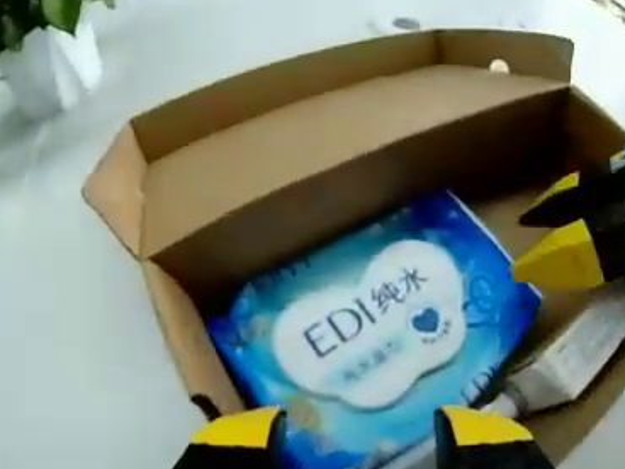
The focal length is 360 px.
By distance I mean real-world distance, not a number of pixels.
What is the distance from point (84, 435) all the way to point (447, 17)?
24.25 inches

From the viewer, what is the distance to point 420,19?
41.8cm

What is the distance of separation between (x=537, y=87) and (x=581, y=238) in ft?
0.45

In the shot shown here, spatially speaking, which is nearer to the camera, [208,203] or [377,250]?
[208,203]

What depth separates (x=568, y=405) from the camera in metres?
0.13

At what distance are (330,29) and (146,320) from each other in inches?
15.16

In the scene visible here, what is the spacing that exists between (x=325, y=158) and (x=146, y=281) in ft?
0.32

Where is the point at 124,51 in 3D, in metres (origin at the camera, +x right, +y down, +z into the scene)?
(-0.292, -0.274, 0.440)

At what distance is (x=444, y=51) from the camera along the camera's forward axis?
311 mm

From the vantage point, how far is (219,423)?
0.10 meters

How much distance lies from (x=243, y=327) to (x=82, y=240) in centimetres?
18.3

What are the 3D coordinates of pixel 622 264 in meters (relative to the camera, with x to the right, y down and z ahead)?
(0.128, 0.011, 0.108)

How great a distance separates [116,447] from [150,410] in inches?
1.56

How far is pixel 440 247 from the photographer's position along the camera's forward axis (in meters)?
0.20

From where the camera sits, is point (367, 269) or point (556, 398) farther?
point (367, 269)

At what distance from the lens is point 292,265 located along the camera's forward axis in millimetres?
202

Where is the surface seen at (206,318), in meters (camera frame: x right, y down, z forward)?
(-0.058, 0.044, 0.186)

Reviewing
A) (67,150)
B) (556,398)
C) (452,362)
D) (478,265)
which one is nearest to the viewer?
(556,398)

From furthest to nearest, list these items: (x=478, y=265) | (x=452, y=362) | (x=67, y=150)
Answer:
(x=67, y=150) → (x=478, y=265) → (x=452, y=362)

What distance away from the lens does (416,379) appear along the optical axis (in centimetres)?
16.5

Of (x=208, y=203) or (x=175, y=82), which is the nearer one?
(x=208, y=203)

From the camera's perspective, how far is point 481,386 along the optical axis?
0.16 m

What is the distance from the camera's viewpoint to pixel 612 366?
122mm
